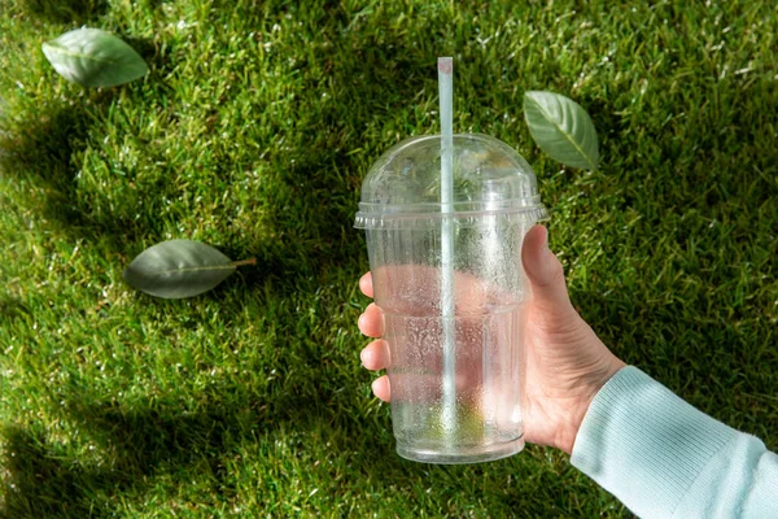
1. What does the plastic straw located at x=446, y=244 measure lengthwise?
About 7.6 inches.
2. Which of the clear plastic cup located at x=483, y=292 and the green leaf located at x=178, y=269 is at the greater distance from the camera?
The green leaf.
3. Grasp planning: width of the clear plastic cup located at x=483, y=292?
About 3.2 inches.
